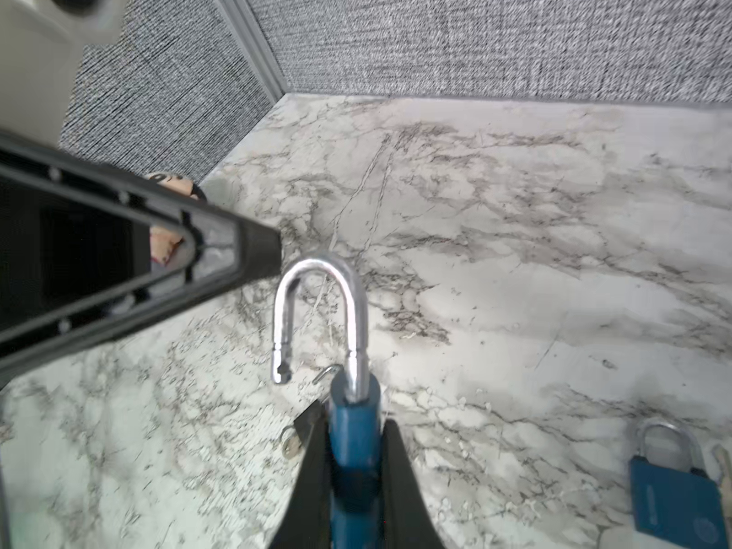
the point at [234, 431] range from camera:
298 mm
the point at [605, 134] depth value:
327 mm
Distance (the point at [56, 482], the point at [441, 455]):
417 mm
distance from the point at [182, 290] to the point at [235, 450]:
256 mm
depth order the point at [56, 482] vs the point at [575, 363] - farther:
The point at [56, 482]
